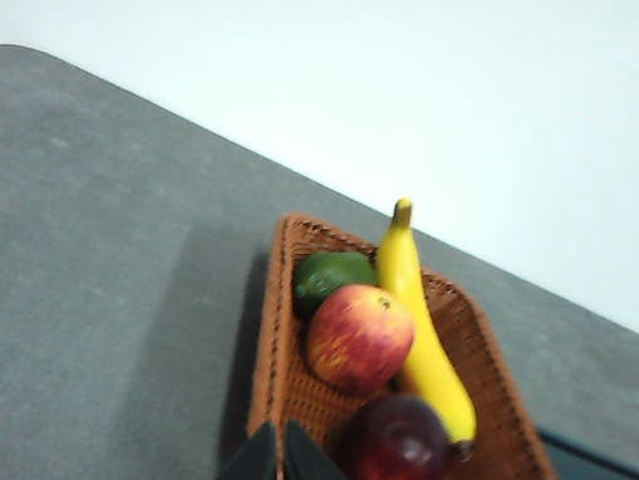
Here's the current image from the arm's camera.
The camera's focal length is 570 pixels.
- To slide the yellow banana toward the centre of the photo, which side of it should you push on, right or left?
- Right.
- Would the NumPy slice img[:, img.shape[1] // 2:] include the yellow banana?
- Yes.
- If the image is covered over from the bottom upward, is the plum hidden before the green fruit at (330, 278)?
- Yes.
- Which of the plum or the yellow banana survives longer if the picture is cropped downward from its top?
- The plum.
